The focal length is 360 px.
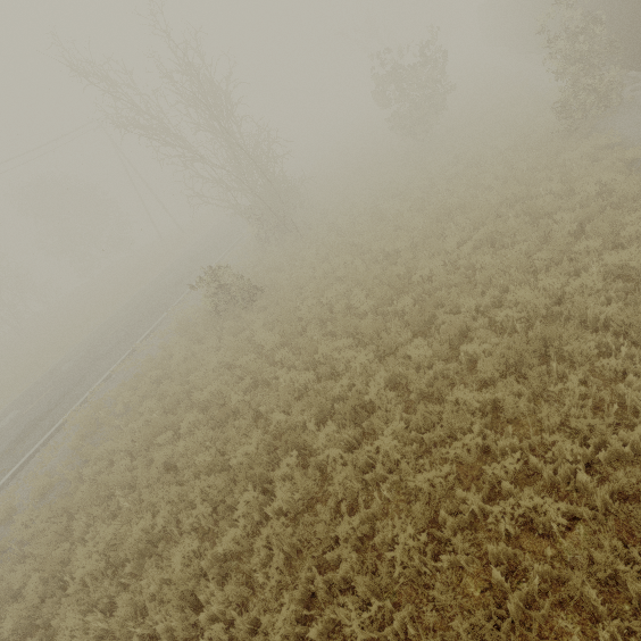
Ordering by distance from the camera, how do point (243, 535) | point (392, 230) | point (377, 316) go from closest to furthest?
point (243, 535), point (377, 316), point (392, 230)

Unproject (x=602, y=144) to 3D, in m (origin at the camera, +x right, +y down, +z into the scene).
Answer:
(9.34, -5.79, 11.77)

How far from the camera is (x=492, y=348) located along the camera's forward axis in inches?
274

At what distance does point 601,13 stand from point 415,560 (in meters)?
18.4

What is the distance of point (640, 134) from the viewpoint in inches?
414

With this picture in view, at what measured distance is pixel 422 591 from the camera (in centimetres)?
460

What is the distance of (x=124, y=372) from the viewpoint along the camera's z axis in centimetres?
1511

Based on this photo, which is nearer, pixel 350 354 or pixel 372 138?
pixel 350 354

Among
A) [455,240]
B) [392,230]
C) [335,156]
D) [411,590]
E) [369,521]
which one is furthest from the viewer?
[335,156]

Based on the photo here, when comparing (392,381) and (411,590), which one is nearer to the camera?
(411,590)

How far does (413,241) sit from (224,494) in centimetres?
993

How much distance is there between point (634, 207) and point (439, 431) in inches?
294

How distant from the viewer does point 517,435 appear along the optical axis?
18.3ft

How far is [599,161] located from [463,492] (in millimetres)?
11558

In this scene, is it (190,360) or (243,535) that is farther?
(190,360)

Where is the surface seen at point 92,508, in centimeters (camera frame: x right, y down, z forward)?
(-524, 434, 852)

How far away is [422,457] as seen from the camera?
6104 mm

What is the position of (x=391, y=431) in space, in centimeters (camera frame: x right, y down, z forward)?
(121, 187, 608)

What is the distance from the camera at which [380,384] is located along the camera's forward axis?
762 cm

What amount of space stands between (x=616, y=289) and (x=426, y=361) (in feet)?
12.6

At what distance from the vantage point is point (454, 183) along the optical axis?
1425cm

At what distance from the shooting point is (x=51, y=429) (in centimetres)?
1338

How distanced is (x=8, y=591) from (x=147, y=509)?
3.37 meters
